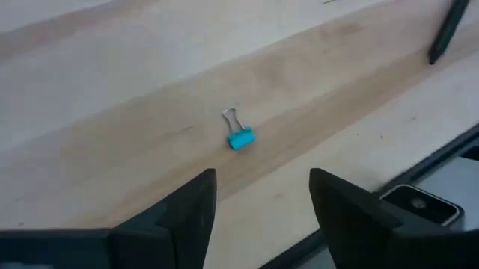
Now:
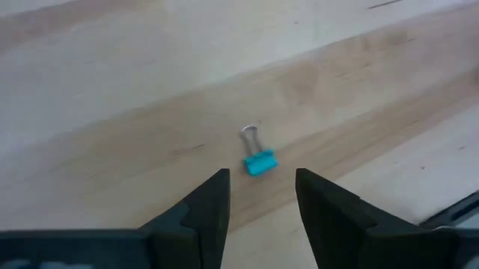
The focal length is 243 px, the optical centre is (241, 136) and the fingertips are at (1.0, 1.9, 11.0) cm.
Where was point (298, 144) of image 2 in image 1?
[272, 121]
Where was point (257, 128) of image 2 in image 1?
[236, 110]
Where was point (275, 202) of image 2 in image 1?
[257, 172]
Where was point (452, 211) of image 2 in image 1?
[411, 174]
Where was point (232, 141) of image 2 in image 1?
[215, 122]
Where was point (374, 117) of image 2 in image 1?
[335, 96]
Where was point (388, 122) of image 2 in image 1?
[347, 99]
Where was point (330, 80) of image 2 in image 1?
[295, 66]
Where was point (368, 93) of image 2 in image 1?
[328, 76]
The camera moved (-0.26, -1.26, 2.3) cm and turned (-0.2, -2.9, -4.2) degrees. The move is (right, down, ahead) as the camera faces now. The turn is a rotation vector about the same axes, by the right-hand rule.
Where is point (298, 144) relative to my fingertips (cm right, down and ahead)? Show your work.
In image 1: (272, 121)
Lens distortion: small
Corrected for the turn = (272, 121) rotated by (0.2, 2.9, 4.2) degrees = (286, 123)
Disparity in y = 123 - 144 = -21 px
Pixels from centre = 123 - 136 = -13 px
Depth = (focal length · move down - pixels from centre · move ahead) / disparity = (243 · (-1.26) - (-13) · 2.3) / (-21) = (-306.18 - (-29.9)) / (-21) = -276.28 / (-21) = 13.2 cm
Right of the camera = (x - centre x) · depth / focal length = (298 - 241) · 13.2 / 243 = 3.1 cm
Down from the camera = (y - centre y) · depth / focal length = (144 - 136) · 13.2 / 243 = 0.4 cm
Offset = (right, down, depth) - fingertips = (3.1, 0.4, 13.2) - (1.0, 1.9, 11.0) = (2.1, -1.5, 2.2) cm
If I closed now, would that point be between the fingertips? no
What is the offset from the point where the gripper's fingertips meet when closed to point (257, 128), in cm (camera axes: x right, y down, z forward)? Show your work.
In image 1: (236, 110)
Lens distortion: small
Corrected for the turn = (236, 110) rotated by (0.2, 2.9, 4.2) degrees = (250, 109)
Disparity in y = 109 - 128 = -19 px
Pixels from centre = 109 - 136 = -27 px
Depth = (focal length · move down - pixels from centre · move ahead) / disparity = (243 · (-1.26) - (-27) · 2.3) / (-19) = (-306.18 - (-62.1)) / (-19) = -244.08 / (-19) = 12.8 cm
Right of the camera = (x - centre x) · depth / focal length = (257 - 241) · 12.8 / 243 = 0.8 cm
Down from the camera = (y - centre y) · depth / focal length = (128 - 136) · 12.8 / 243 = -0.4 cm
Offset = (right, down, depth) - fingertips = (0.8, -0.4, 12.8) - (1.0, 1.9, 11.0) = (-0.2, -2.3, 1.8) cm
If I closed now, would that point be between the fingertips? no
